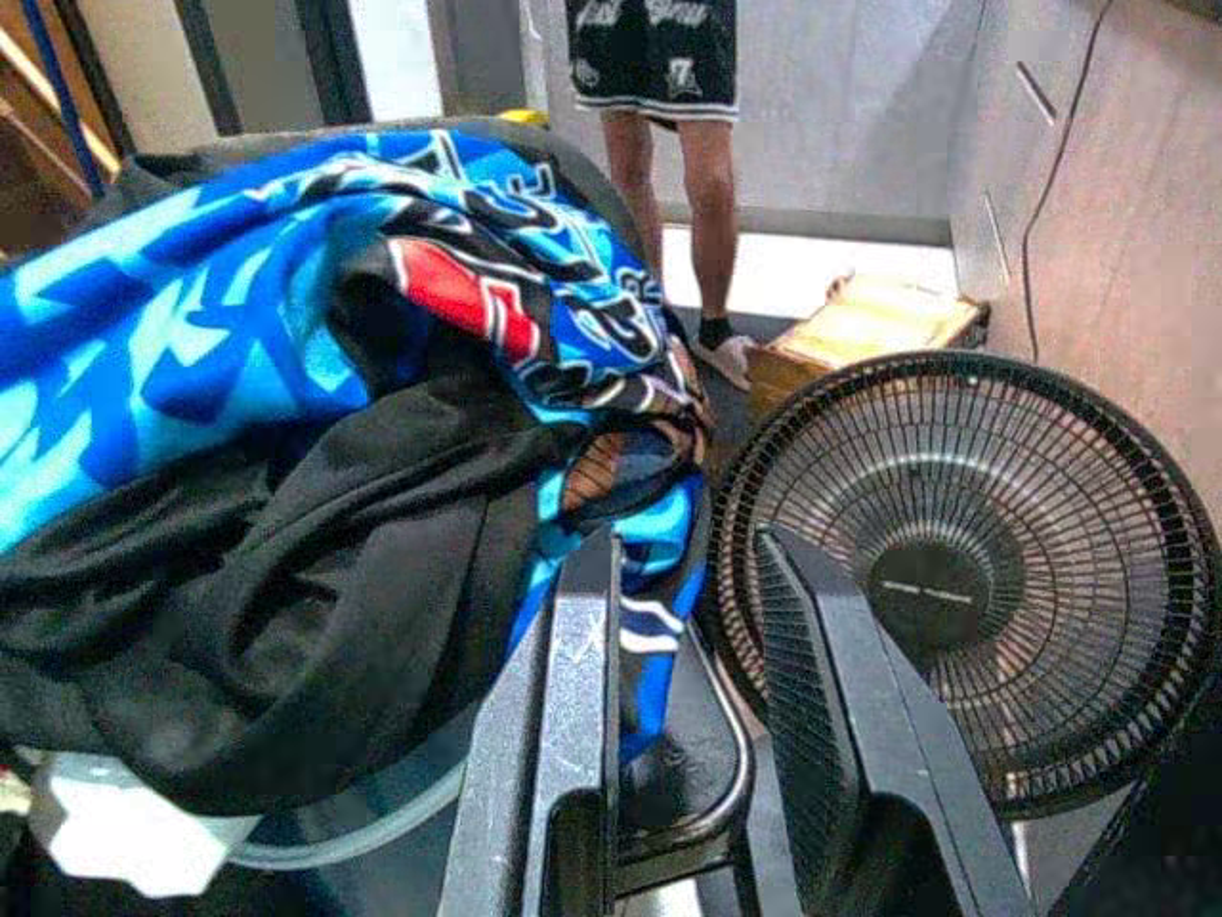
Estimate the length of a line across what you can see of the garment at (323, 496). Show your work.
True size ≈ 18.4 cm
Opposite edges: (191, 187), (425, 734)
Size in pixels = √((425 - 191)² + (734 - 187)²) = 595 px
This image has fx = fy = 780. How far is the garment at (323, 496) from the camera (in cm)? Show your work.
Distance from the camera = focal length · true size / size in pixels = 780 · 18.4 / 595 = 24.1 cm
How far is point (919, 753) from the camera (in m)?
0.072
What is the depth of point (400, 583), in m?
0.209
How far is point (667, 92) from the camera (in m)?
1.299
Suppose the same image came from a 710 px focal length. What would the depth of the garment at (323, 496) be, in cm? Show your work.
Distance from the camera = focal length · true size / size in pixels = 710 · 18.4 / 595 = 22.0 cm
